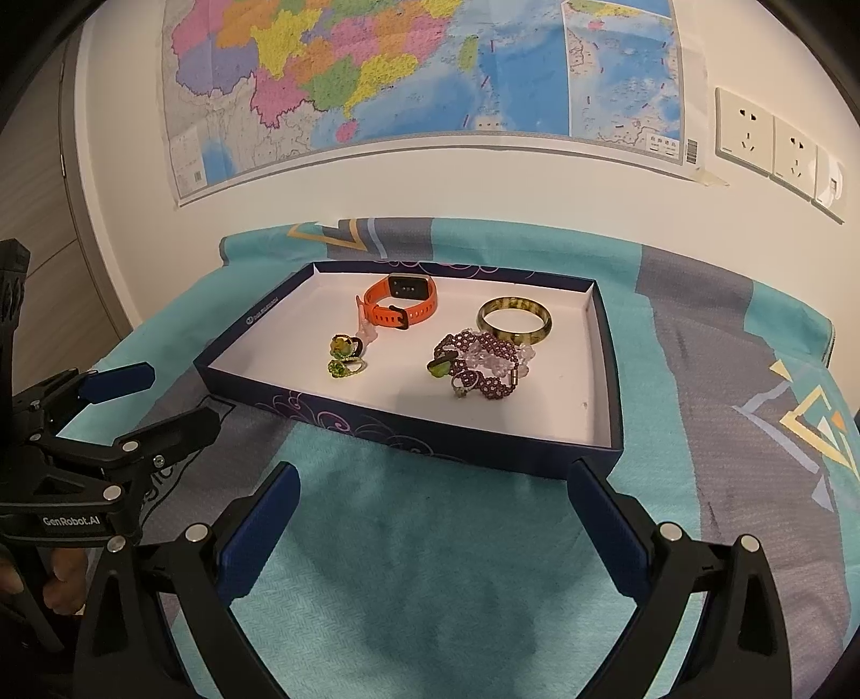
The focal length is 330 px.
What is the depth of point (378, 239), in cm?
41.4
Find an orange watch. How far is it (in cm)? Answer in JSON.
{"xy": [416, 287], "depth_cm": 30.0}
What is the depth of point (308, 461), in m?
0.182
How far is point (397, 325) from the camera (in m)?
0.272
